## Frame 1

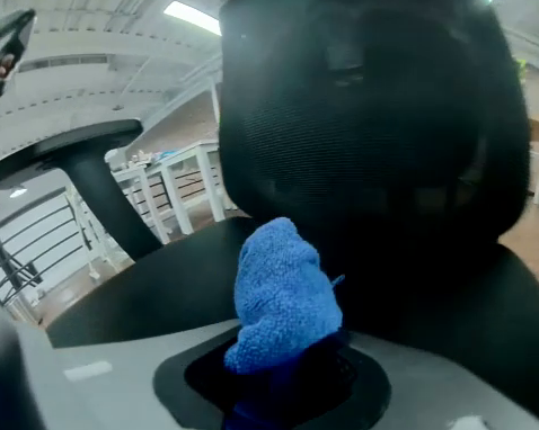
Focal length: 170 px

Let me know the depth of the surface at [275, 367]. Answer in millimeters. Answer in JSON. {"estimate_mm": 65}
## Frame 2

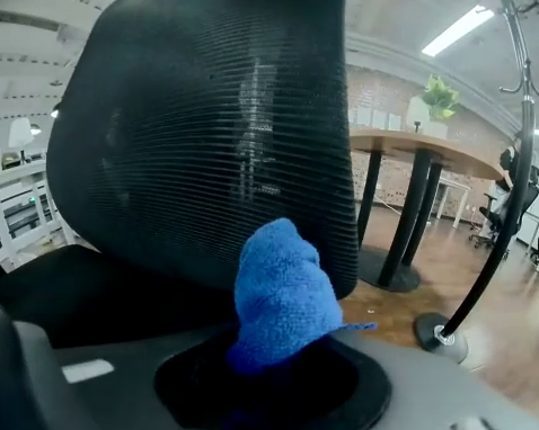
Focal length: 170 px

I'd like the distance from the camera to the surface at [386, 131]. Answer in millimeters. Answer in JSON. {"estimate_mm": 476}
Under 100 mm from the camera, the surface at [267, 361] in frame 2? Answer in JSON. {"estimate": true}
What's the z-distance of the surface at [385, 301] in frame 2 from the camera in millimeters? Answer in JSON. {"estimate_mm": 667}
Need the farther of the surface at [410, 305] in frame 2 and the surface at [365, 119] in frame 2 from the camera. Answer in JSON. {"estimate": "surface at [365, 119] in frame 2"}
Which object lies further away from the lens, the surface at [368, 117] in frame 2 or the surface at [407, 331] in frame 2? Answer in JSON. {"estimate": "surface at [368, 117] in frame 2"}
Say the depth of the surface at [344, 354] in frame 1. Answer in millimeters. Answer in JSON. {"estimate_mm": 61}
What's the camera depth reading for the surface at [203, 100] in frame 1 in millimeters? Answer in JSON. {"estimate_mm": 3068}
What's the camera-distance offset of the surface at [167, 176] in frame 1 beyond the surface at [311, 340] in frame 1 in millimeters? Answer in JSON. {"estimate_mm": 1227}
